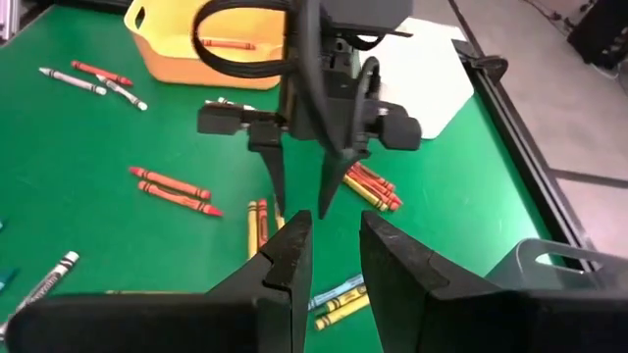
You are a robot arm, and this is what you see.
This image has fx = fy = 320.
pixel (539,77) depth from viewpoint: 232.0 cm
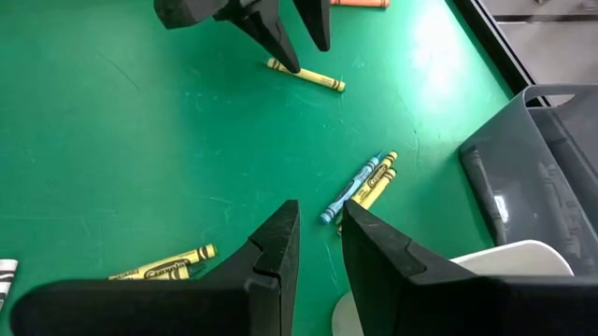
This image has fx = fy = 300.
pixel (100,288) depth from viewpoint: 3.4 cm
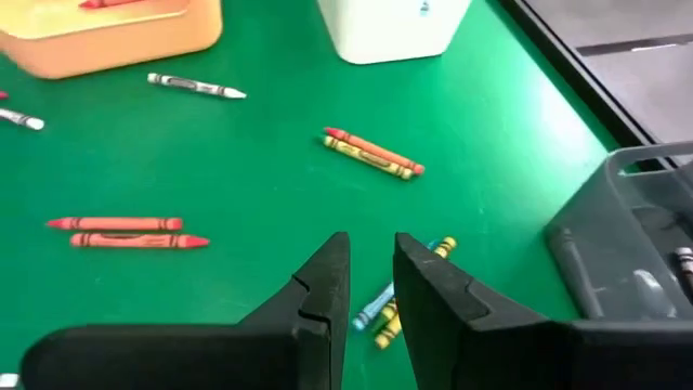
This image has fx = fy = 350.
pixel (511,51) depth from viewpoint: 39.1 cm
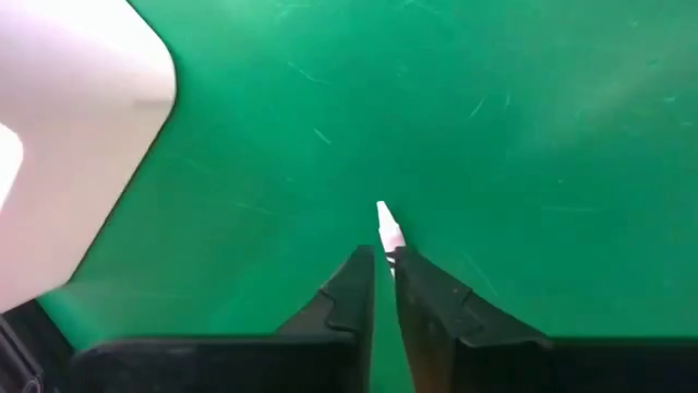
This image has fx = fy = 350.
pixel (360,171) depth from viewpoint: 14.0 cm
